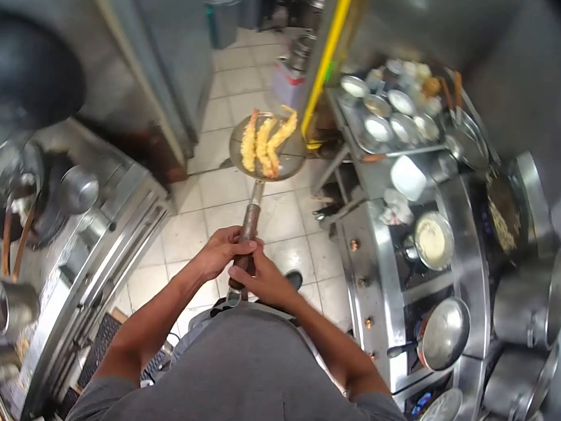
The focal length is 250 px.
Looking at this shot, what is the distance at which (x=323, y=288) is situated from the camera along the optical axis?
1489 millimetres

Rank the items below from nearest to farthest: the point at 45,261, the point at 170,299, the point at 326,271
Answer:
the point at 170,299
the point at 45,261
the point at 326,271

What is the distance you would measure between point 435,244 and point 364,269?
1.034ft

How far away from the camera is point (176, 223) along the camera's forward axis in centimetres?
146.4

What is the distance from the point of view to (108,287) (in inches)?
47.55

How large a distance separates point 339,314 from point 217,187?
1.142m

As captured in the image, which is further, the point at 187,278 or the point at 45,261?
the point at 45,261

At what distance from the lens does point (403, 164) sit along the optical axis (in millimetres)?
842

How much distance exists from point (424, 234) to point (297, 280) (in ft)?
2.774

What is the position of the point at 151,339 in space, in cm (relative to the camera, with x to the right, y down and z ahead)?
(-21.7, 22.4, 34.6)

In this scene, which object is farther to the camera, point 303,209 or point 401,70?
point 303,209

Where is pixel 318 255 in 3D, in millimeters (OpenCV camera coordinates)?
(242, 278, 1524)

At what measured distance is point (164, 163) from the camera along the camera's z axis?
1233 millimetres

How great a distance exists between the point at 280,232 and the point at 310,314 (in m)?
1.104

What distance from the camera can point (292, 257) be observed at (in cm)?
149.1

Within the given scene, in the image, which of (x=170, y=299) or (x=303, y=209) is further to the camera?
(x=303, y=209)

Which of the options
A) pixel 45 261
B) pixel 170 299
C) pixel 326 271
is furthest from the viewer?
pixel 326 271

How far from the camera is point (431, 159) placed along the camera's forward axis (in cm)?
87.7

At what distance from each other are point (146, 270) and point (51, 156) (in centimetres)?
95.0

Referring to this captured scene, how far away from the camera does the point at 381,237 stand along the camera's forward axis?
0.849 meters

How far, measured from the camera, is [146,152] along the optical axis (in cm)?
107.2

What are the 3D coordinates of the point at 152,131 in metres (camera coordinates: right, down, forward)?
(-0.557, -0.363, 0.967)

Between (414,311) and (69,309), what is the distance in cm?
140.0
